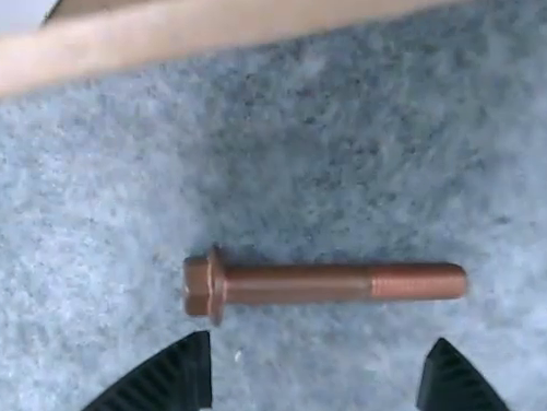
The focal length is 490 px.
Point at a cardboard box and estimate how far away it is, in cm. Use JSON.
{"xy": [90, 37], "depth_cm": 5.1}
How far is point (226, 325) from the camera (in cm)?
14.1
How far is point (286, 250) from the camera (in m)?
0.133
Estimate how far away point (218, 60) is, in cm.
11.5
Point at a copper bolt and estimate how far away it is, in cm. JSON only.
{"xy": [215, 284], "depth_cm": 12.6}
